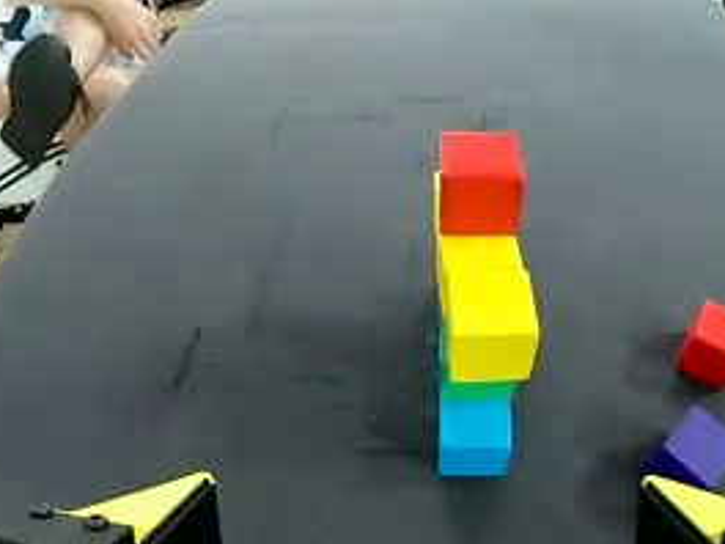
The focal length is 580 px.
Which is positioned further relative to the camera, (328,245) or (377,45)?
(377,45)

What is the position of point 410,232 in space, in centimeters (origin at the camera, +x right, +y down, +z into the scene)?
(3.0, -2.5, 35.7)

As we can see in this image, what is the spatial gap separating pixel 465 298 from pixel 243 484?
0.138 m

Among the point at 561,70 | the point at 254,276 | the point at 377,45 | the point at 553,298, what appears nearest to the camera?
the point at 553,298

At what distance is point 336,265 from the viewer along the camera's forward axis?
34.2 centimetres

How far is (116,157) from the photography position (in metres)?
0.442

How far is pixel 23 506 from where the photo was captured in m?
0.244

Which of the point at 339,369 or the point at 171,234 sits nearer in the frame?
the point at 339,369

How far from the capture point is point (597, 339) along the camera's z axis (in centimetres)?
29.0

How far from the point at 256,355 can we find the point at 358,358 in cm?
5.4

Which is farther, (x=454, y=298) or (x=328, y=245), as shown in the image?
(x=328, y=245)

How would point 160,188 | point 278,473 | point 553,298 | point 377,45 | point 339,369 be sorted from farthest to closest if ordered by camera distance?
point 377,45 > point 160,188 > point 553,298 > point 339,369 > point 278,473

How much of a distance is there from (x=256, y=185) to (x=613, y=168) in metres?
0.256

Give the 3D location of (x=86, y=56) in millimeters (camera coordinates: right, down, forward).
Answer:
(-553, -419, 995)

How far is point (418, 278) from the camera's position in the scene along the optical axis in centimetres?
33.0

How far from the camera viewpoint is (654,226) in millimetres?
344

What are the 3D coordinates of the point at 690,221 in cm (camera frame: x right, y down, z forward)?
(22.1, -3.5, 34.6)

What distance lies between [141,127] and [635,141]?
411mm

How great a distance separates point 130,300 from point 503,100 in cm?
32.6

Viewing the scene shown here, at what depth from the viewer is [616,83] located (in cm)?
46.9

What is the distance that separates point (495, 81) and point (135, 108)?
1.075 ft

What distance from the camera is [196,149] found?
43.7 centimetres

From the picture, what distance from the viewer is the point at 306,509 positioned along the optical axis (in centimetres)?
24.3
